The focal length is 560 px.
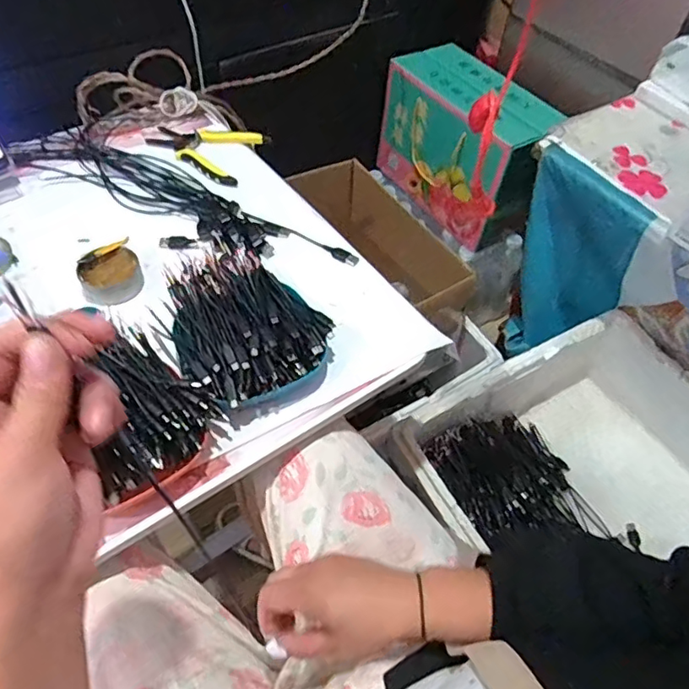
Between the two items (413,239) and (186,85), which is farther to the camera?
(413,239)

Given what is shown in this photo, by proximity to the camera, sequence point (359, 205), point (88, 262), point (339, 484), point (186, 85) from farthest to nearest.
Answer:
point (359, 205), point (186, 85), point (88, 262), point (339, 484)

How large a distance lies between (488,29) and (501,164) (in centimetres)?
35.7

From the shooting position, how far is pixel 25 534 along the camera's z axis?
0.718ft

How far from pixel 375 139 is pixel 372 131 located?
0.061 ft

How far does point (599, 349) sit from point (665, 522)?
10.94 inches

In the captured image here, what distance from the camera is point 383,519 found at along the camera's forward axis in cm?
51.8

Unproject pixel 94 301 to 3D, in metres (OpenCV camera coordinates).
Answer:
(-0.269, -0.046, 0.599)

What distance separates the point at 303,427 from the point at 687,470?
0.664m

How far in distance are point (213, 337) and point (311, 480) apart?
164mm

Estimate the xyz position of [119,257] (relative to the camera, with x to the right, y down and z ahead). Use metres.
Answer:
(-0.244, -0.095, 0.605)

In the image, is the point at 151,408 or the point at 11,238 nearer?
the point at 151,408

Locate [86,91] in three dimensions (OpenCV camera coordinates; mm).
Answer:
(-354, -347, 764)

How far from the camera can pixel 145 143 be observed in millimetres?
765

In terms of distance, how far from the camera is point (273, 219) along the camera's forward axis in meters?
0.708

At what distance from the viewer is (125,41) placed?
2.514 feet

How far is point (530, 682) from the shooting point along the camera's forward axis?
0.911 feet

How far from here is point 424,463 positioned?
76.5cm

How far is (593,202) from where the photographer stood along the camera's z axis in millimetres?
761

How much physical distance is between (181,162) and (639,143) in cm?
64.9

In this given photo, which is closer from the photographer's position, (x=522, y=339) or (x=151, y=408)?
(x=151, y=408)

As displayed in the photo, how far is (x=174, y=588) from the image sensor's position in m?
0.496

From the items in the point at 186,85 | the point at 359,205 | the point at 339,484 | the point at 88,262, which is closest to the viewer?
the point at 339,484
